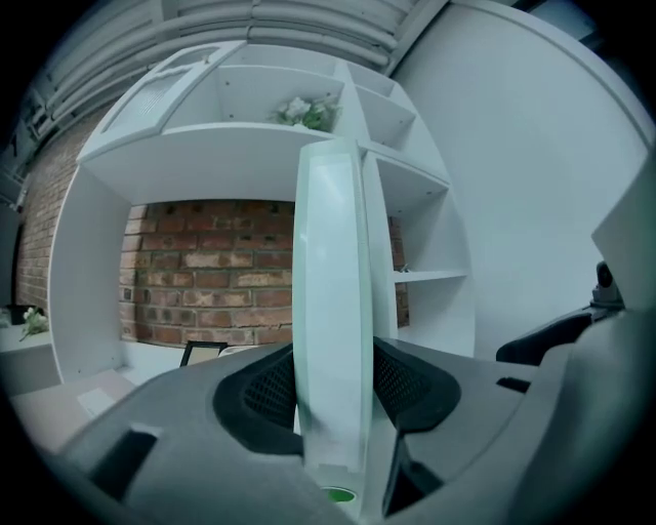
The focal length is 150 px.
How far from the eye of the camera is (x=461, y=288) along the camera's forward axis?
0.34 metres

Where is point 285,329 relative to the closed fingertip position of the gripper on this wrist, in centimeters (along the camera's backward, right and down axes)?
(-33.0, -15.1, 15.0)

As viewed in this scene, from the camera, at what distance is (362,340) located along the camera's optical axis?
0.229ft

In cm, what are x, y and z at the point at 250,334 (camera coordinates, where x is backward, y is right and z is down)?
(-40.6, -24.2, 21.3)

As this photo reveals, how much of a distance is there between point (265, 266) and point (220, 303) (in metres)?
0.18

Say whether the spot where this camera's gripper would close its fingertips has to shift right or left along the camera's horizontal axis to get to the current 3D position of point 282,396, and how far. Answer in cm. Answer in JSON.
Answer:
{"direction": "left", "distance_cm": 3.4}

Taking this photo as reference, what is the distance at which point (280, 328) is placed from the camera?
0.44 metres

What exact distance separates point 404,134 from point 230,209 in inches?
27.35

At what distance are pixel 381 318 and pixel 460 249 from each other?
0.30 metres

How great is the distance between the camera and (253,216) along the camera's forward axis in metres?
0.46

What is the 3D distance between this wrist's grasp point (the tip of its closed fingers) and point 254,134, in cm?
32.3

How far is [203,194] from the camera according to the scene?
336mm

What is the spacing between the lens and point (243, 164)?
271 millimetres

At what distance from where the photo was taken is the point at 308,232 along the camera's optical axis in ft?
0.26

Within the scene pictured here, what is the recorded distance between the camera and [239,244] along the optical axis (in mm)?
436

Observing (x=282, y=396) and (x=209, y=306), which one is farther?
(x=209, y=306)

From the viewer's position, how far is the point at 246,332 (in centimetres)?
40.3

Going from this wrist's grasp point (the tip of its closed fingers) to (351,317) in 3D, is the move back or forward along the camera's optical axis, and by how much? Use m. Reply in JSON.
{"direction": "back", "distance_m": 0.038}

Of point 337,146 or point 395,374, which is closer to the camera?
point 395,374

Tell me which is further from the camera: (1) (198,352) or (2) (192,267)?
(2) (192,267)

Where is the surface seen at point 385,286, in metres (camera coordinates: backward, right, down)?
(-0.232, 0.082, 0.037)

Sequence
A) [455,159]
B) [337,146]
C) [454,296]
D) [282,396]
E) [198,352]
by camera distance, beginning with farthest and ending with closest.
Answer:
[455,159] → [454,296] → [198,352] → [337,146] → [282,396]

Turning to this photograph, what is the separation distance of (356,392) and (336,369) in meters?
0.02

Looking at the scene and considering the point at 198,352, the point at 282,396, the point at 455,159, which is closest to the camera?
the point at 282,396

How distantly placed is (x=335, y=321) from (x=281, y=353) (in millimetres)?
34

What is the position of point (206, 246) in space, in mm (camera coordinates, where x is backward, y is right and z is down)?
(-401, -388, -50)

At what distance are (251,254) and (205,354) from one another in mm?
301
